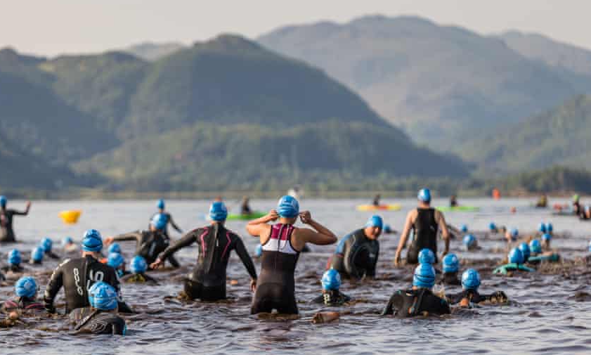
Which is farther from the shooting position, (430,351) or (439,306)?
(439,306)

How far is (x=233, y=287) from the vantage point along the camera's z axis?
25934 millimetres

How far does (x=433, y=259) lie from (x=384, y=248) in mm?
22982

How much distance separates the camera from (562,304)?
22043mm

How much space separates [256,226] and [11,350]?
458 centimetres

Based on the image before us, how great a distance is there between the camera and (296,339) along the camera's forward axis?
16922 millimetres

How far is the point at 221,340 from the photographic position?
17016 mm

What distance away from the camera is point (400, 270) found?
29806 millimetres

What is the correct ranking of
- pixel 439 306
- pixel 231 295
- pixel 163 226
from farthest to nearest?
pixel 163 226
pixel 231 295
pixel 439 306

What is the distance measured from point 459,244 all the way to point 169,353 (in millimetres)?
33291

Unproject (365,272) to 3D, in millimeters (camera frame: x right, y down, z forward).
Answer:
(1770, 2414, 25257)

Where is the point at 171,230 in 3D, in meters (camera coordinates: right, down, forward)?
(-9.36, 4.02, 74.51)

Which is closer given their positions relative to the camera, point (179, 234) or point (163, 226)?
point (163, 226)

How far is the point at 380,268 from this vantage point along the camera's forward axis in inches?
1226

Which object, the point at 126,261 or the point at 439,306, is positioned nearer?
the point at 439,306

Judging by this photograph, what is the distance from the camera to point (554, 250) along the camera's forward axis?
39285 millimetres

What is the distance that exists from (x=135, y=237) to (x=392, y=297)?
428 inches

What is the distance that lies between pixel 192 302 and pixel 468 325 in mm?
5868

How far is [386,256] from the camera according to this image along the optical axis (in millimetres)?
38514

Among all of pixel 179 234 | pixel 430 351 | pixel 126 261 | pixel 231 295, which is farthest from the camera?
pixel 179 234

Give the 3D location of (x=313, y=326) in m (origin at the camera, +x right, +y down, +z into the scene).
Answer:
(0.32, 2.75, 18.30)

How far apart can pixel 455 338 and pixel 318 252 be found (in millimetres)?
25794

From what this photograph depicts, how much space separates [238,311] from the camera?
20.3 metres
